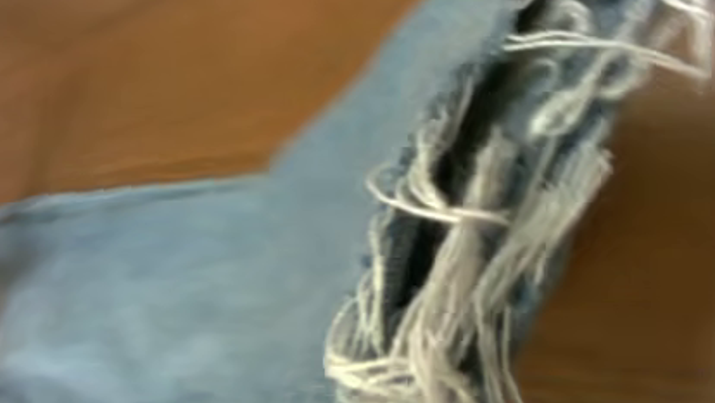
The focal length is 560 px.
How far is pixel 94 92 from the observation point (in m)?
0.596

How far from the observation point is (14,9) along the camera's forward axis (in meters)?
0.633

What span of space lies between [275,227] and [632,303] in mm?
217

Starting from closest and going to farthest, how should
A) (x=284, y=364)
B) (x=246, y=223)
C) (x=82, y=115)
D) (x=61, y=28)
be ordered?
(x=284, y=364), (x=246, y=223), (x=82, y=115), (x=61, y=28)

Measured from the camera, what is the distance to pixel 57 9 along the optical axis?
2.022ft

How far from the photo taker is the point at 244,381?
34.6 cm

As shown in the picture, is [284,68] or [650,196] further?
[284,68]

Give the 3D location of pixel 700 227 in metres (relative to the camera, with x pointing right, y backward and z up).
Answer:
(0.127, -0.203, -0.010)

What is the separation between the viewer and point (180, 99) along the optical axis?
18.71 inches

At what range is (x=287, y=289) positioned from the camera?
0.339 metres

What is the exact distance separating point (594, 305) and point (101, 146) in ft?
1.617

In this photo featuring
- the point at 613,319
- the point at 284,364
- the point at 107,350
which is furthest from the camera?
the point at 107,350

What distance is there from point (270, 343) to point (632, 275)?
0.211 meters

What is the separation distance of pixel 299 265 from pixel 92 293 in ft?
0.849

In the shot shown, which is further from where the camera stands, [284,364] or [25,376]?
[25,376]

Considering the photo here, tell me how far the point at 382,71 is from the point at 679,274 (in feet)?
0.628

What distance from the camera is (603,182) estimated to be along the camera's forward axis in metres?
0.230

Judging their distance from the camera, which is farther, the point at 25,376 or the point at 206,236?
the point at 25,376

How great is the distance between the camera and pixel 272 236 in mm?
359

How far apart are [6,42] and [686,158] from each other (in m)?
0.797

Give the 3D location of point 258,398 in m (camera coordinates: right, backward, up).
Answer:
(-0.060, -0.335, -0.120)

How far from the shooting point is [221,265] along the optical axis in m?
0.384

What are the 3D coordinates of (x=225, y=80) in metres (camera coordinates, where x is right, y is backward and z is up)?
(-0.100, -0.435, 0.091)
